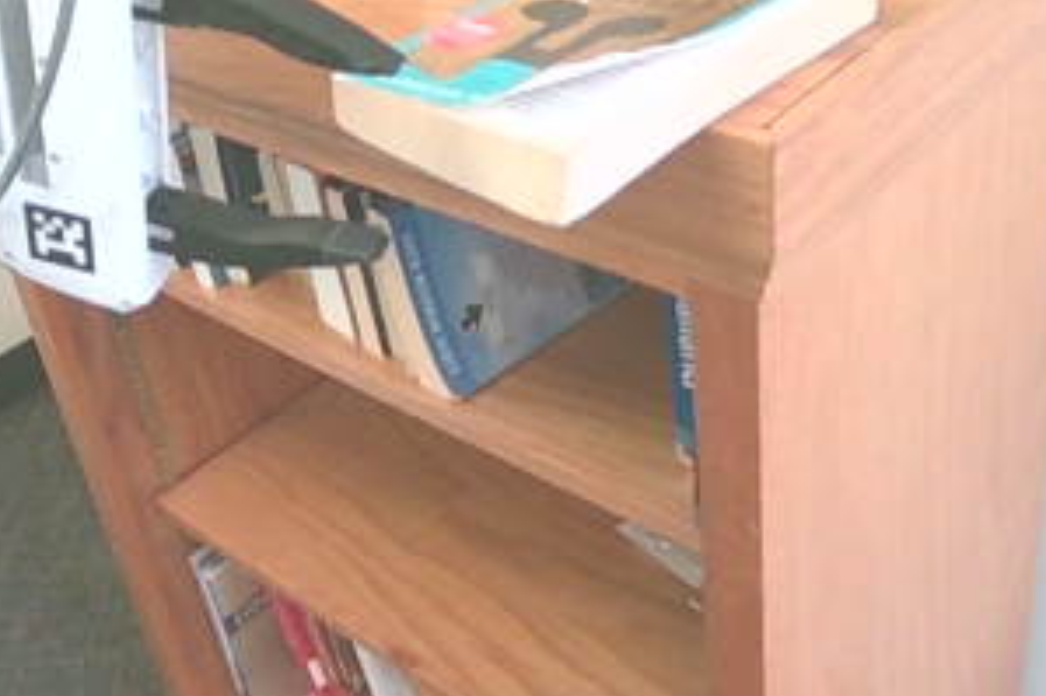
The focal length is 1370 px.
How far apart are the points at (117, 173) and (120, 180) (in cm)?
0.4
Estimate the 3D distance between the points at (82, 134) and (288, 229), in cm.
8.9
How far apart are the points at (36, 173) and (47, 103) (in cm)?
4.0
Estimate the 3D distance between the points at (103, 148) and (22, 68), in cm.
4.3
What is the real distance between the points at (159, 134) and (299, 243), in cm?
7.6
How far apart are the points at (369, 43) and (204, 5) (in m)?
0.061
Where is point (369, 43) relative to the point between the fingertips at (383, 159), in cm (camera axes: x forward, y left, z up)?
-3.0, 0.4, 3.9
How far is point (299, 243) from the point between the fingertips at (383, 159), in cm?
5.3
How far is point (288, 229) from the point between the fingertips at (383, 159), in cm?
5.4
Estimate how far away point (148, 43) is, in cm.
53.9
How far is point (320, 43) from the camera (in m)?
0.490
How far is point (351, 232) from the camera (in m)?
0.555
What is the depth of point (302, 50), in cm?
49.4
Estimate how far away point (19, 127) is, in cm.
55.0
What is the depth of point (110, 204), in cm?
55.8
